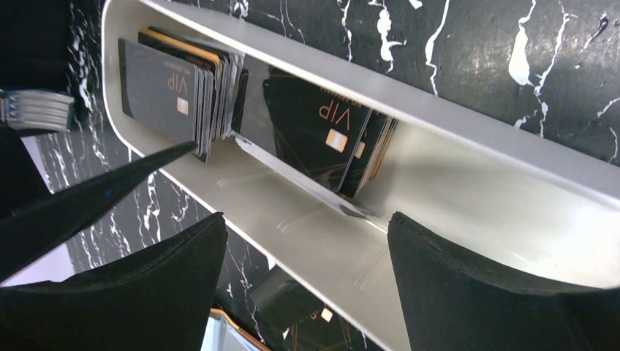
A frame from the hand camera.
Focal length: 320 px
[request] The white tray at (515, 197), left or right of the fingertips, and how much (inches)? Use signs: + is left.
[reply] -4.4
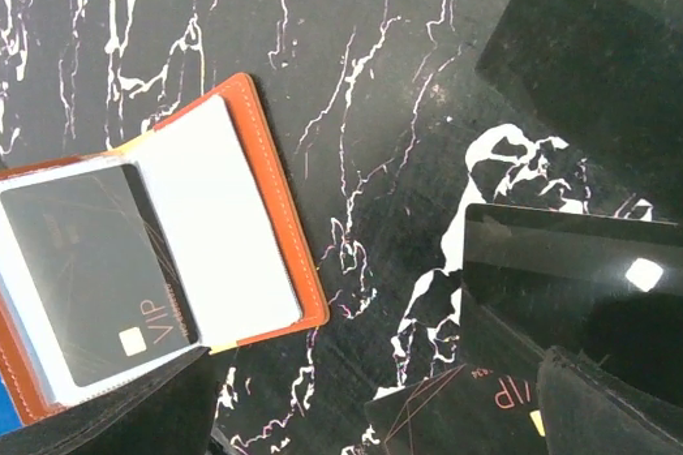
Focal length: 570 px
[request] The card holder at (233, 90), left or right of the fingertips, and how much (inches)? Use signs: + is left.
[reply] 2.2
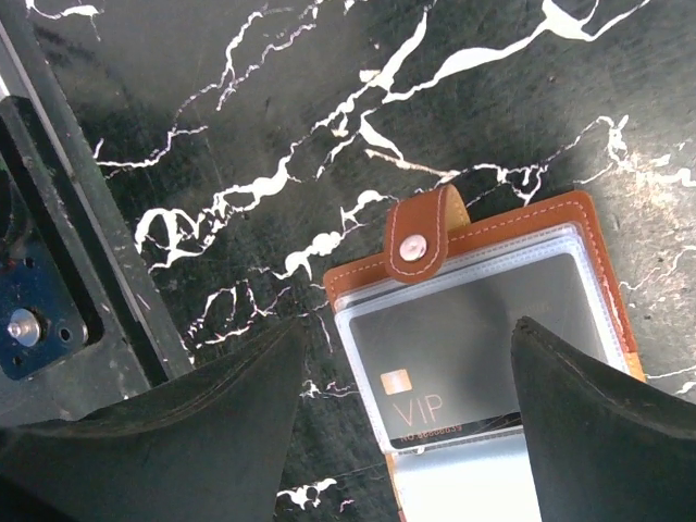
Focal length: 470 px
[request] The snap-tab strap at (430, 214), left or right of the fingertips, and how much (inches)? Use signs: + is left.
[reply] -0.3
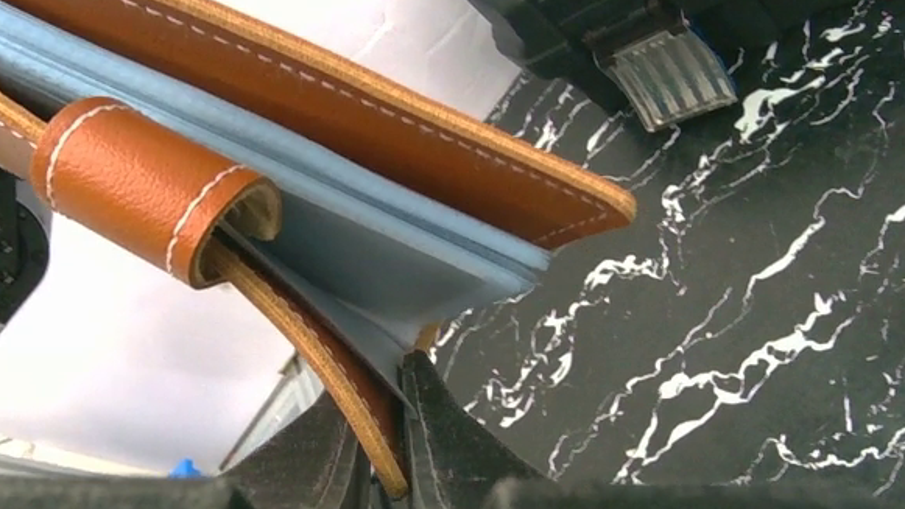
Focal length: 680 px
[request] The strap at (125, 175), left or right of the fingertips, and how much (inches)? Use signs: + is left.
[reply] 1.2
